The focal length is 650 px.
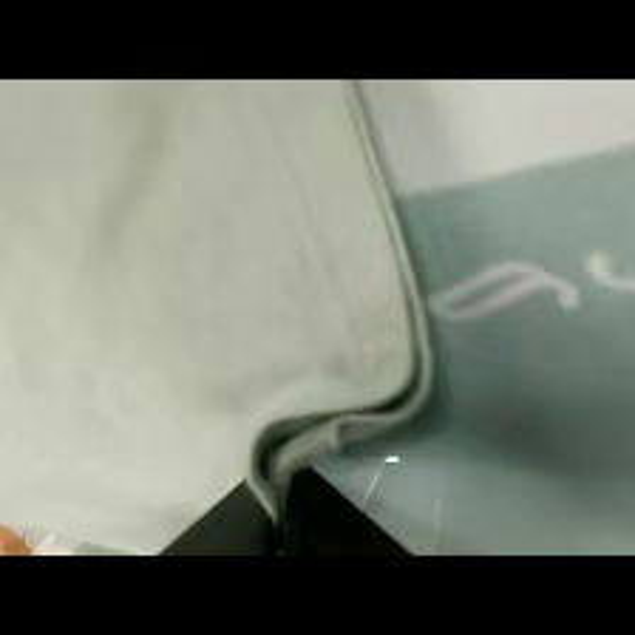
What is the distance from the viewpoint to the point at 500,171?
0.353 ft

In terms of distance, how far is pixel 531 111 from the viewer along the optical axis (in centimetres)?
9.8

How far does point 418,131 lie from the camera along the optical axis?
112mm

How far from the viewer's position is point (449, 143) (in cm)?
10.7

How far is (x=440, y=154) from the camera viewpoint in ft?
0.366

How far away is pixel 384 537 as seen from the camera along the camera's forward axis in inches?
5.49
